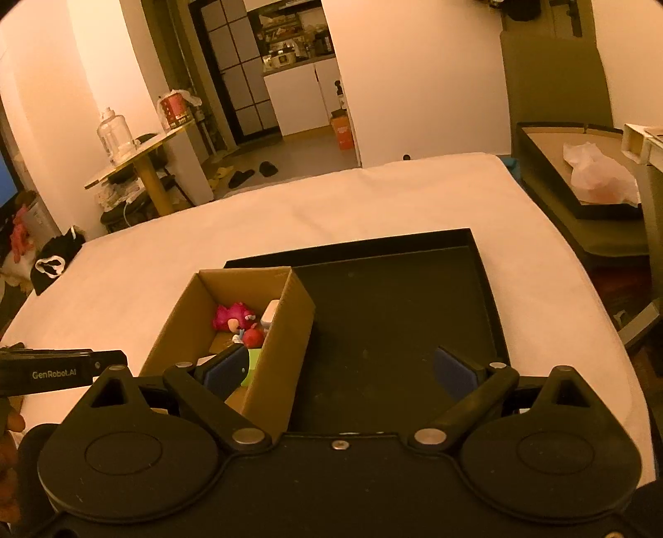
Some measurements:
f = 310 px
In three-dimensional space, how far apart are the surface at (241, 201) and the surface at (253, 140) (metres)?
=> 2.73 m
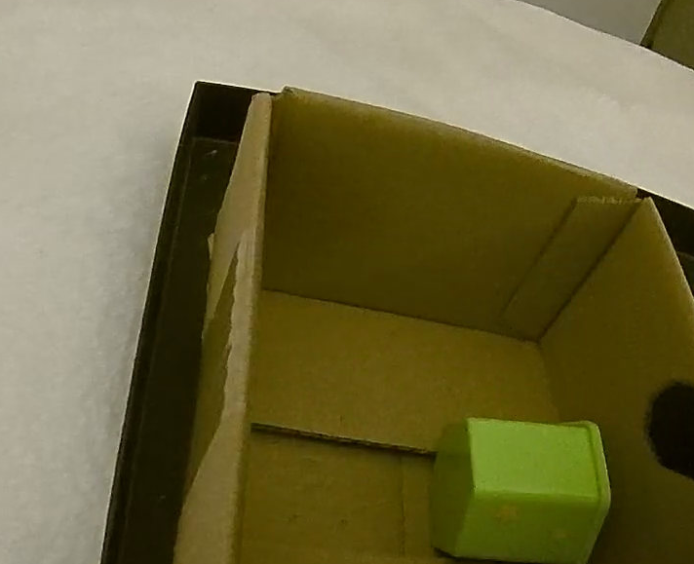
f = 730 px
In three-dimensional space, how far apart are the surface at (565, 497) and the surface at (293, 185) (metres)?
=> 0.14 m
